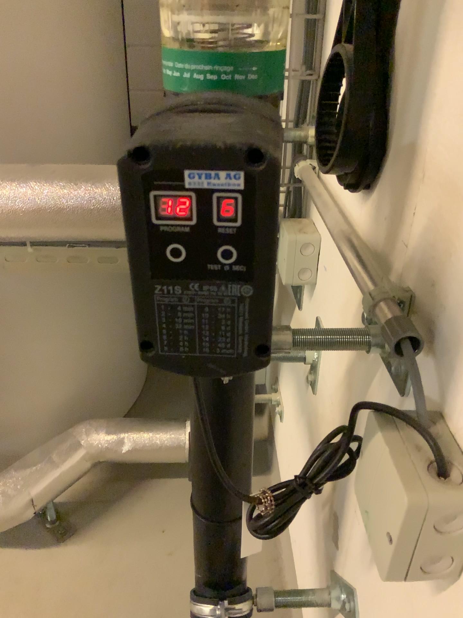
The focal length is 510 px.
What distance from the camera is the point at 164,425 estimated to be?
3.92ft

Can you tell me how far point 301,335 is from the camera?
0.43 metres

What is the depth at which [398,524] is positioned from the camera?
306 millimetres

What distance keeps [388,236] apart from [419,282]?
76 millimetres

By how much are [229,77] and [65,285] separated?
0.93 metres

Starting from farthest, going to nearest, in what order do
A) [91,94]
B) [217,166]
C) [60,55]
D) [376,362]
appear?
[91,94] → [60,55] → [376,362] → [217,166]

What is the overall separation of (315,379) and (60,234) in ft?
1.41

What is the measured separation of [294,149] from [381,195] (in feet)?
0.88

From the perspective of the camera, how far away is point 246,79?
0.32 metres

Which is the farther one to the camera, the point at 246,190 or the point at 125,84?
the point at 125,84

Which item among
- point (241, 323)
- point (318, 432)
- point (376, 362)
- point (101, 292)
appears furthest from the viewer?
point (101, 292)

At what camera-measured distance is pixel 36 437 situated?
1.26 m

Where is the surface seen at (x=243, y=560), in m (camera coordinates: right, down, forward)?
(0.02, 0.33, 0.65)

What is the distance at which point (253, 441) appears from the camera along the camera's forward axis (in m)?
1.46

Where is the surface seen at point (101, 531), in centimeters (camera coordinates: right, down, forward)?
(-29, 52, 117)

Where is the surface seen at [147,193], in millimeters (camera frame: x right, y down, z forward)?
(-39, -50, 238)

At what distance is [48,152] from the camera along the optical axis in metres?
1.02

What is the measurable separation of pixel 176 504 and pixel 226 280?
3.68 ft

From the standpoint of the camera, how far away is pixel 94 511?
1.21 meters

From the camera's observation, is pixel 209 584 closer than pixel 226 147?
No

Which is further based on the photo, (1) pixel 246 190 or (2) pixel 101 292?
(2) pixel 101 292

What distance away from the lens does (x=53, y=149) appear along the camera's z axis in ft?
3.39

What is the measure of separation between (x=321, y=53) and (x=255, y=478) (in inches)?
40.8
